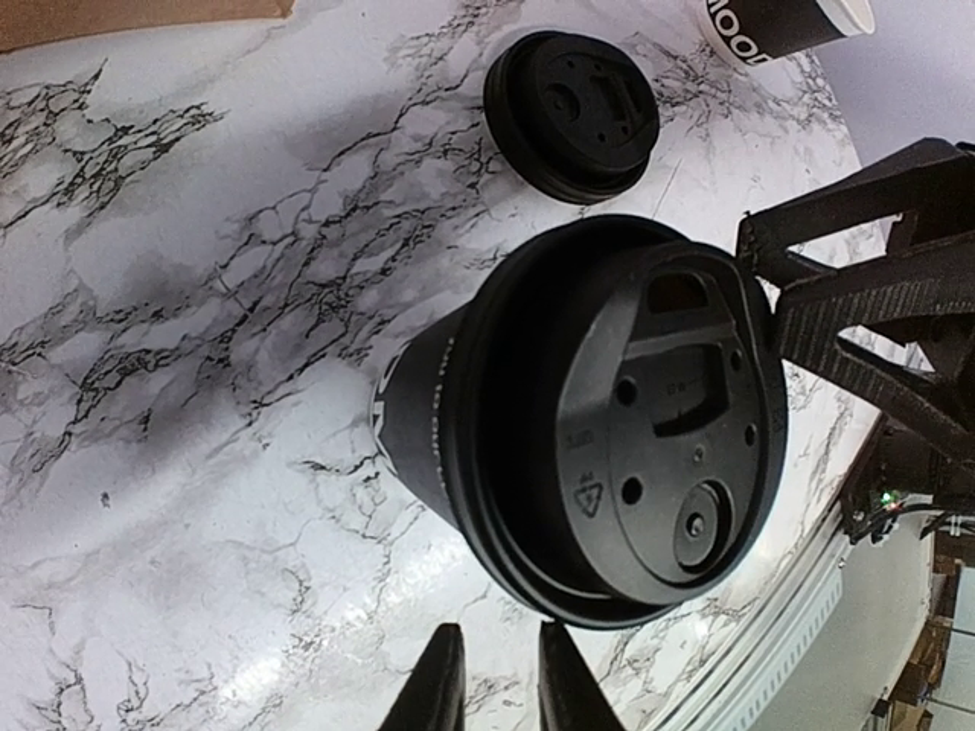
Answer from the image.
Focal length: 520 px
The axial distance from the jaws to the marble at pixel <246, 206> is 11.1 centimetres.
From the viewpoint of this photo, the black cup at pixel <587, 418> is 7.9 centimetres away.
The distance separating the black lid at pixel <570, 107> from the fingertips is 20.8 centimetres.
The end effector points straight at the marble at pixel <246, 206> after shifting 9.1 centimetres to the left and 7.4 centimetres up.
The TCP must translate sideways to align with the black cup at pixel <587, 418>, by 1.3 centimetres to the right.
